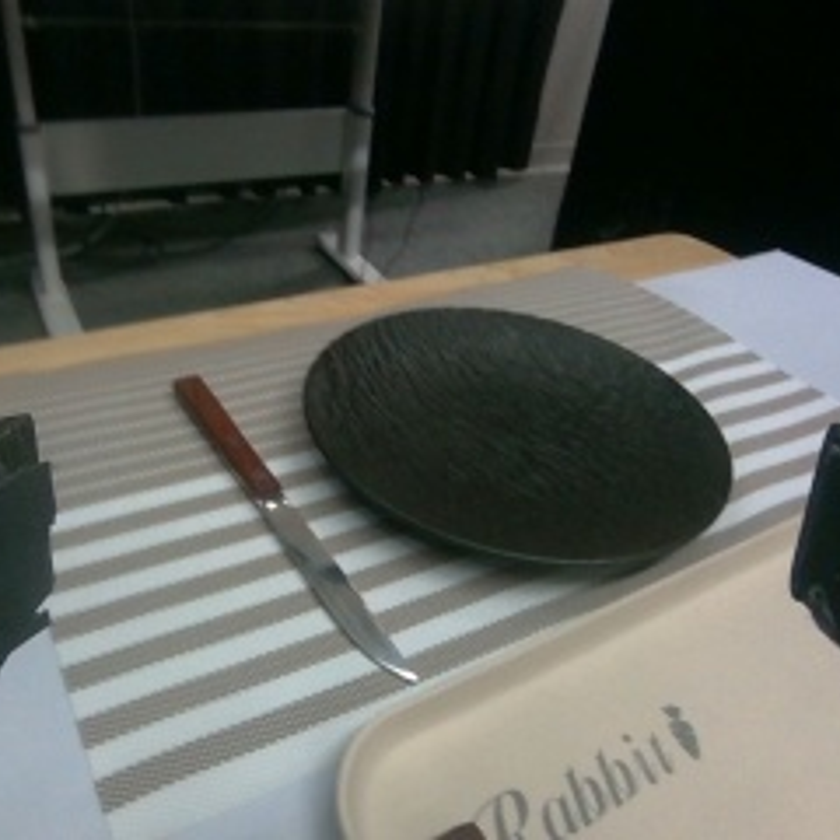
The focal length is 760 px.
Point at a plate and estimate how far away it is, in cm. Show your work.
Position in the image: (516, 428)
Endpoints: (305, 398), (732, 476)
Apparent size = √((732 − 305)² + (476 − 398)²) = 434 px
Physical size ≈ 20.2 cm
Depth = focal length × physical size ÷ apparent size = 760 × 20.2 ÷ 434 = 35.4 cm
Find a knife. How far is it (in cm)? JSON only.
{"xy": [288, 526], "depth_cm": 32.4}
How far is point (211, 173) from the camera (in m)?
1.76
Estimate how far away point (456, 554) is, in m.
0.32
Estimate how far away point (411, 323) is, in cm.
44.3
